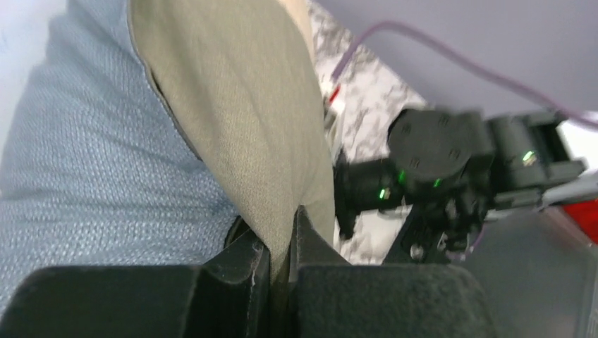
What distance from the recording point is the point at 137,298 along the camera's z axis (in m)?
0.031

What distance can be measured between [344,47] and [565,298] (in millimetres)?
792

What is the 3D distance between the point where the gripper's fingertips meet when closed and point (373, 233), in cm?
47.7

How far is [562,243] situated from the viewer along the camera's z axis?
0.767 m

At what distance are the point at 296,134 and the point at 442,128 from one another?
5.32 inches

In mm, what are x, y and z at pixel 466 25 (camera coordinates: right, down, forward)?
(342, -306, 627)

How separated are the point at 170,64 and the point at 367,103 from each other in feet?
2.074

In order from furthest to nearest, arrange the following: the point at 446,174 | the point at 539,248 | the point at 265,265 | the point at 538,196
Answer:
the point at 539,248 → the point at 538,196 → the point at 446,174 → the point at 265,265

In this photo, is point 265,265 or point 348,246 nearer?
point 265,265

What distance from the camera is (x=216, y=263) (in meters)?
0.078

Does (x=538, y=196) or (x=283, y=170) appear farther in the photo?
(x=538, y=196)

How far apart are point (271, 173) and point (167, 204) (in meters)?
0.055

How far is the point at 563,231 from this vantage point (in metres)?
0.785

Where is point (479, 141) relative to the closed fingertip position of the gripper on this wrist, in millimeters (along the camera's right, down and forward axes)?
(131, -40, 63)

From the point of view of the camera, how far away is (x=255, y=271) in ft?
0.232

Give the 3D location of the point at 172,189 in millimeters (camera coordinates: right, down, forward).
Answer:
(-58, 7, 136)

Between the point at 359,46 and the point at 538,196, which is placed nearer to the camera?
the point at 538,196

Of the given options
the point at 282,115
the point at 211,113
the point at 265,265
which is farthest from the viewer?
the point at 282,115

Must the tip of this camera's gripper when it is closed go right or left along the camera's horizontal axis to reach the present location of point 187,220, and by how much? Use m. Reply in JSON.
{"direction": "left", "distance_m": 0.044}

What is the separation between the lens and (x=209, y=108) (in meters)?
0.112

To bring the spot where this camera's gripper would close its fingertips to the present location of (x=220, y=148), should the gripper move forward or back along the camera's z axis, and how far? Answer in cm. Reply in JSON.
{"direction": "back", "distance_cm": 4.3}

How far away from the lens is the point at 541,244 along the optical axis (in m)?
0.741

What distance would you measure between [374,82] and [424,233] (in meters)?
0.368

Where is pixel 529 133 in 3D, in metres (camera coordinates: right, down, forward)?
(0.201, -0.034, 0.266)

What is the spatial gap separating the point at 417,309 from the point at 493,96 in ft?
2.684

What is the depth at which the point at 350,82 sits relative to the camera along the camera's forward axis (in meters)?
0.709

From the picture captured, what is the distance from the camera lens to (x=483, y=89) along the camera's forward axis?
2.300 ft
